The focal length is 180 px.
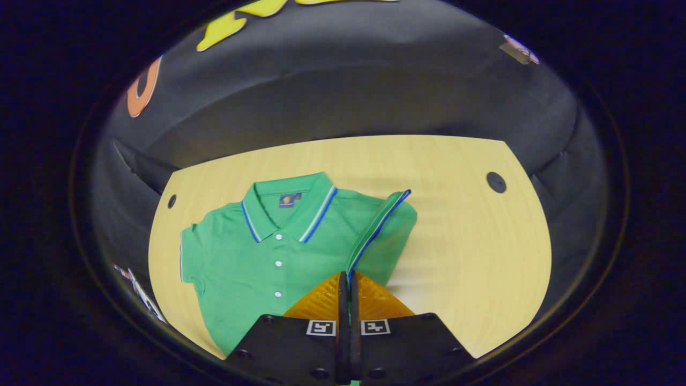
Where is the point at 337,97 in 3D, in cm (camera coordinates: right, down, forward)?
(-1.1, -19.2, 24.5)

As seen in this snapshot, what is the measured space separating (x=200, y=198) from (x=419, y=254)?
0.472 metres

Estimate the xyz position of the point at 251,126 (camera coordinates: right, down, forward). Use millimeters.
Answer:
(-191, -167, 288)

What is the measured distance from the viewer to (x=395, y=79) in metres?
0.203

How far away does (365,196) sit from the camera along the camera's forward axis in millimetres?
262

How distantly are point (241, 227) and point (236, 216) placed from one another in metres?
0.029

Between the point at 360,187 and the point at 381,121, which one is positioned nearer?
the point at 360,187

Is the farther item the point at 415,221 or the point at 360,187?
the point at 360,187

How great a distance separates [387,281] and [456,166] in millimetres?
258

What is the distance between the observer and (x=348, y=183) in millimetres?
279

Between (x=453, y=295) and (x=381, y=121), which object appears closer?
(x=453, y=295)

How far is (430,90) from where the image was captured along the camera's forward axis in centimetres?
21.3

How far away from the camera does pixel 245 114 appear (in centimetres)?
25.7

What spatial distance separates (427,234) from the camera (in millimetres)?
217

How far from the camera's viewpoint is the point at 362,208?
0.245 metres

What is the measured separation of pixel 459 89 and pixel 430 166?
186 millimetres

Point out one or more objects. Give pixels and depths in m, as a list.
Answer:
- shirt [256,251]: 0.227 m
- table [471,251]: 0.188 m

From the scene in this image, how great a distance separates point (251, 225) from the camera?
0.249m
